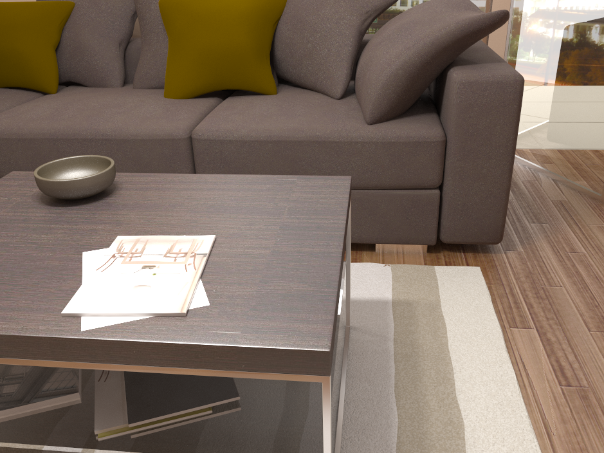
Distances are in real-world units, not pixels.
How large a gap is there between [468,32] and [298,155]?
0.79 m

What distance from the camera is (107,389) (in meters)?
1.31

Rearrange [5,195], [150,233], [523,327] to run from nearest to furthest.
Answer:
1. [150,233]
2. [5,195]
3. [523,327]

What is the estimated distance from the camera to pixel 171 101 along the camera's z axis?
2.67 m

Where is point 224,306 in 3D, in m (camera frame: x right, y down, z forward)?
(-0.15, 0.16, 1.11)

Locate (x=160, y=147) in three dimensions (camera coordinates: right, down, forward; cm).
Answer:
(-58, -33, 235)

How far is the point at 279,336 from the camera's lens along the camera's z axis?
1.01m

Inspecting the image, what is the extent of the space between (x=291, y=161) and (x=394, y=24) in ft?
2.42

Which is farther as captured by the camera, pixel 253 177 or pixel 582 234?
pixel 582 234

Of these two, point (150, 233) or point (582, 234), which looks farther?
point (582, 234)

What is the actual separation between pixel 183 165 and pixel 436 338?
123 cm

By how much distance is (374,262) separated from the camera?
2390mm

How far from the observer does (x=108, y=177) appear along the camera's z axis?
1.62 meters

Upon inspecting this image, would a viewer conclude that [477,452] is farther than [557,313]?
No

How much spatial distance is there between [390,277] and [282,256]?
3.51 feet

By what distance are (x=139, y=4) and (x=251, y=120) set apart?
1.16m

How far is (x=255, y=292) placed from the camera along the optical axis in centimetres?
115

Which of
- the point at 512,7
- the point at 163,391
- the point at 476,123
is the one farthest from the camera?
the point at 512,7

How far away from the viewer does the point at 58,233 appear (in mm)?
1433

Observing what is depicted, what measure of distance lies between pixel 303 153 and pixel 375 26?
156 centimetres

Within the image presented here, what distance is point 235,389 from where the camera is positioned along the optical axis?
129cm

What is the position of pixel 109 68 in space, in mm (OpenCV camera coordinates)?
(-1038, -849, 3075)

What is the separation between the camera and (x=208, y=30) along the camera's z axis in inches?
105
